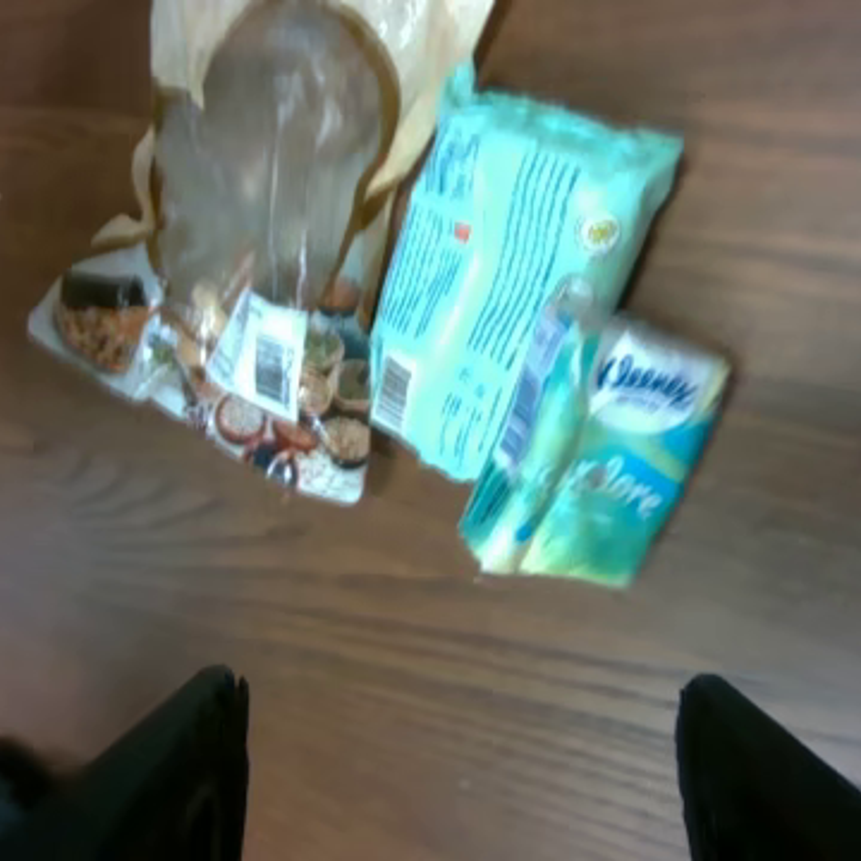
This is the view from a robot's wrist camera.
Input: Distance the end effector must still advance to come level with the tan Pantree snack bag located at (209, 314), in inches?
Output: 8 inches.
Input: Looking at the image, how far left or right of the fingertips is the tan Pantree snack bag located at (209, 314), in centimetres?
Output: 10 centimetres to the left.
